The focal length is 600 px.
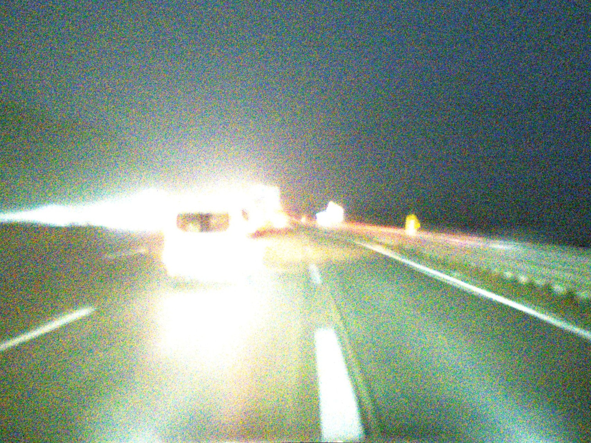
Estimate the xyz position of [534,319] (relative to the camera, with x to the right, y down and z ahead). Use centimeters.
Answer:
(394, 155, 972)

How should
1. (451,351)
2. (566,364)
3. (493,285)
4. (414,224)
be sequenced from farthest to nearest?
(414,224) → (493,285) → (451,351) → (566,364)

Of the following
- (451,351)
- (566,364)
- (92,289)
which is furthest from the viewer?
(92,289)

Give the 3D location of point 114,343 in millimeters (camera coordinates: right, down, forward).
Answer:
(-2194, 1417, 7335)

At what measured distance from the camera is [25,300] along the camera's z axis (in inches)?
437

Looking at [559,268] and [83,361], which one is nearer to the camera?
[83,361]

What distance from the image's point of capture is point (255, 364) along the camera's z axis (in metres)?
6.42

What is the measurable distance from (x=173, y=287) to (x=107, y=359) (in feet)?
15.8

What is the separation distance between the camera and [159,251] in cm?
1126

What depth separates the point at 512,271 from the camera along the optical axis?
1441 centimetres

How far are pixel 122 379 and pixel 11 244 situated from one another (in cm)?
2207

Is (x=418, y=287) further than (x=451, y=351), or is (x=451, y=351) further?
(x=418, y=287)

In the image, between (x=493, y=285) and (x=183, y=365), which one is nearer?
(x=183, y=365)

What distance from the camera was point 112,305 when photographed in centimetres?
1041

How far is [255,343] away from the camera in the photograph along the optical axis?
7498mm

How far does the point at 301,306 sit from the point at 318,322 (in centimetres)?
187

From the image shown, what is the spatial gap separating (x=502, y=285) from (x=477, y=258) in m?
3.33

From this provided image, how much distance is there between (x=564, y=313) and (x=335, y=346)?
16.7 ft

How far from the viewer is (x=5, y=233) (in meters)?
25.4

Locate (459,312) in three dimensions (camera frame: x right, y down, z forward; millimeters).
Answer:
(2717, 1437, 9814)

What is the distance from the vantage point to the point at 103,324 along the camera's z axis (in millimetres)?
8541

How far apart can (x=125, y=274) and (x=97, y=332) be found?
327 cm

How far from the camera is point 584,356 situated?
6.85 m
